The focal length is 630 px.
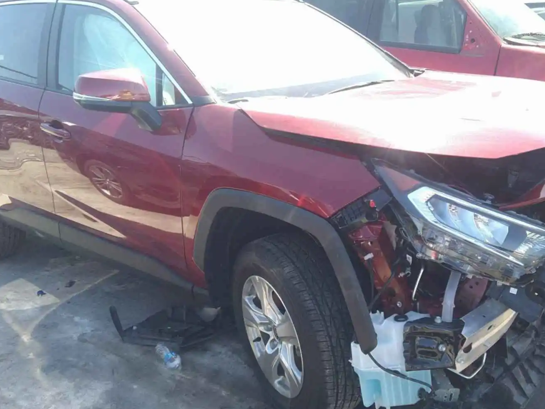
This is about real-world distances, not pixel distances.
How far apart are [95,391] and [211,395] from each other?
581 millimetres

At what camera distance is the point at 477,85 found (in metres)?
3.22

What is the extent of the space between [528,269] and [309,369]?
93cm

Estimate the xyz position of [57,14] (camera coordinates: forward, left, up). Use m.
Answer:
(3.72, 1.24, 1.10)

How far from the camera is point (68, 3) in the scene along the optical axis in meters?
3.65

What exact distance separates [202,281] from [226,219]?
0.40 metres

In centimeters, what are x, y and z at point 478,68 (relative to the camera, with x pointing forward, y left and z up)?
(536, -179, 118)

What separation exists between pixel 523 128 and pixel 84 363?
2.51 meters

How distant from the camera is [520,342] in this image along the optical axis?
2.38 metres

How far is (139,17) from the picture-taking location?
3150mm

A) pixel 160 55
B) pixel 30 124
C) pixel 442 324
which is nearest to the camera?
pixel 442 324

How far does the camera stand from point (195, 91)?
2.89m

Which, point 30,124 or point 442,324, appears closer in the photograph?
point 442,324

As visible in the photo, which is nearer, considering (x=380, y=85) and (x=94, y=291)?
(x=380, y=85)

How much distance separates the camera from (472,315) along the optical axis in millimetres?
2165

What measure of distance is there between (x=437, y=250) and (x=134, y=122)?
167cm

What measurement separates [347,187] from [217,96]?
0.91 metres

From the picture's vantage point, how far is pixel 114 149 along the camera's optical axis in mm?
3182

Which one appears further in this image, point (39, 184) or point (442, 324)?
point (39, 184)

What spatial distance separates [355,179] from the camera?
7.46 feet

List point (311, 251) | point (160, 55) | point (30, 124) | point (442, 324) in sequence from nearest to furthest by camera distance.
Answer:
point (442, 324)
point (311, 251)
point (160, 55)
point (30, 124)

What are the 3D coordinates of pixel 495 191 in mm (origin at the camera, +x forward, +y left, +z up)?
(2383, -862, 51)

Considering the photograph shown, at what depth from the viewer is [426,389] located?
7.43 feet
